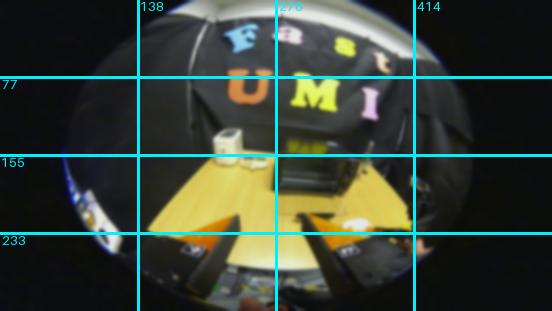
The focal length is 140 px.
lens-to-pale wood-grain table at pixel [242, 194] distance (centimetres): 49.7
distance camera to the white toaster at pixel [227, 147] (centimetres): 61.5
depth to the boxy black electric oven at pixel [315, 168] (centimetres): 60.3
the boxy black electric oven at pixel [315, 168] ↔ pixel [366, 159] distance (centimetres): 39.9
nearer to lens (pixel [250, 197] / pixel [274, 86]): pixel [250, 197]
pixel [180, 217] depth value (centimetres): 32.8
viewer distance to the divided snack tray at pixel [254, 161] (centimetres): 72.3
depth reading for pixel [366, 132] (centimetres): 86.1
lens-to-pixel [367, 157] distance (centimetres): 70.9
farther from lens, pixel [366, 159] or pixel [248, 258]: pixel [366, 159]
